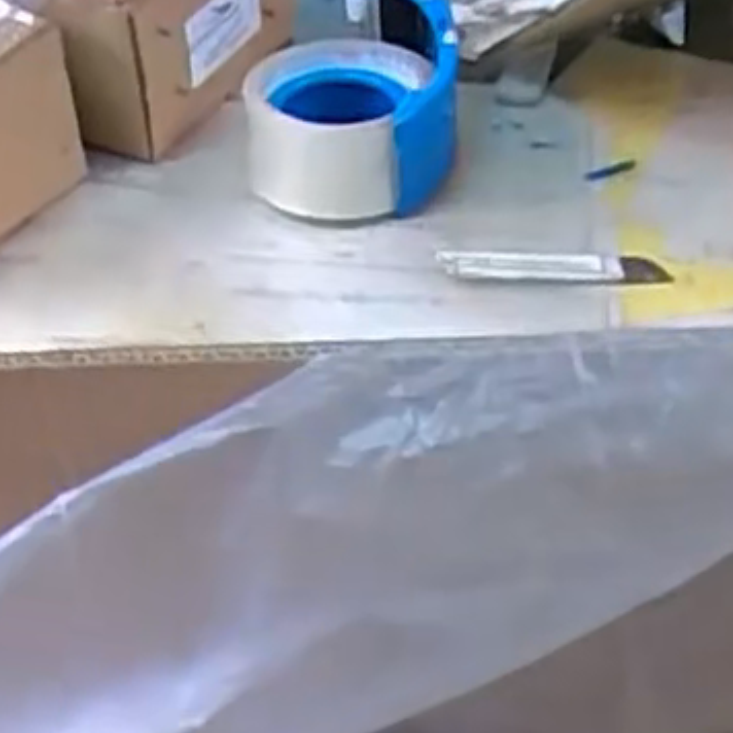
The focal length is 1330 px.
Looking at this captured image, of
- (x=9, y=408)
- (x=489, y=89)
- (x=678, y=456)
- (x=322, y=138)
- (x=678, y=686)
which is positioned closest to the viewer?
(x=678, y=456)

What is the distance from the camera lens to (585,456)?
14.76 inches

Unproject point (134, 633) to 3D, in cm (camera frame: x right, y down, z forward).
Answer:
(-7.1, 8.1, 40.6)

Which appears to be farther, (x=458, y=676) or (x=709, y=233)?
(x=709, y=233)

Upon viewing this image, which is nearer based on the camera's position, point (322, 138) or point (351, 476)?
point (351, 476)

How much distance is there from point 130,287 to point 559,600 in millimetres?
307

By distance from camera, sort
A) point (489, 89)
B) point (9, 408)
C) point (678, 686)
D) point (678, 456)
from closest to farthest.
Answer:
1. point (678, 456)
2. point (9, 408)
3. point (678, 686)
4. point (489, 89)

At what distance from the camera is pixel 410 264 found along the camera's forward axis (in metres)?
0.612

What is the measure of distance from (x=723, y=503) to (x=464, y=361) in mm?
82

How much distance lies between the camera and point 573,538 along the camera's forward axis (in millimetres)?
386

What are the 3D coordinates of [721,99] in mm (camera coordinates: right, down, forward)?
(187, -140, 706)

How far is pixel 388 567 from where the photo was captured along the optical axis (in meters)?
0.391

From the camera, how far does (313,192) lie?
63.5 cm

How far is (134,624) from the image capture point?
0.404 m

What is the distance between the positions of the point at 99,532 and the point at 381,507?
3.24 inches

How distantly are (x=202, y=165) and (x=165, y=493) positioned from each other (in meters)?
0.327

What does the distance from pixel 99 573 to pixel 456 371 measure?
12.1 cm

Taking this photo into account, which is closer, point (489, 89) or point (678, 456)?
point (678, 456)

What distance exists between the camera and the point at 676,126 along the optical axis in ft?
2.265

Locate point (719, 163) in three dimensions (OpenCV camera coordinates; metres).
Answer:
(0.175, -0.101, 0.665)

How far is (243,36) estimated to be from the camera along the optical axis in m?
0.732

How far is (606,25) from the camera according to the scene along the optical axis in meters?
0.755

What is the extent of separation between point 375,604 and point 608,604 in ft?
0.235
